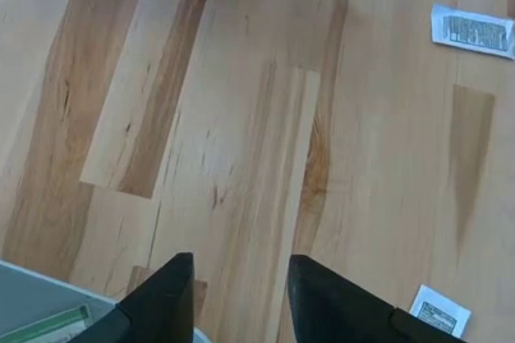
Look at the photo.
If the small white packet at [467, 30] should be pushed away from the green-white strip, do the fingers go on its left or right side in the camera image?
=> Left.
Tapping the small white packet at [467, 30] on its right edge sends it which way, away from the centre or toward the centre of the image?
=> Toward the centre.
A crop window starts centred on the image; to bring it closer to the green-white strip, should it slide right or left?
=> Left.
